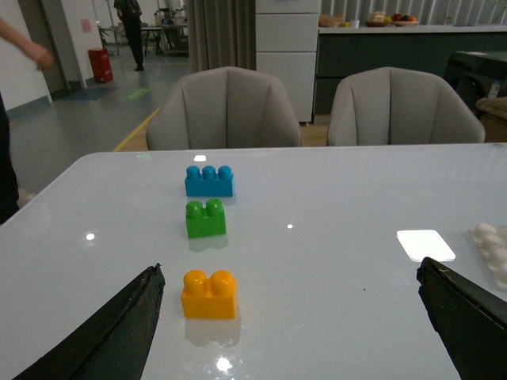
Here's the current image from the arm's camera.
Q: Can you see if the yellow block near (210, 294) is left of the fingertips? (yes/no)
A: yes
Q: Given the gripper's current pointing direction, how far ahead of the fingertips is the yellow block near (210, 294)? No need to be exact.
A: 18 centimetres
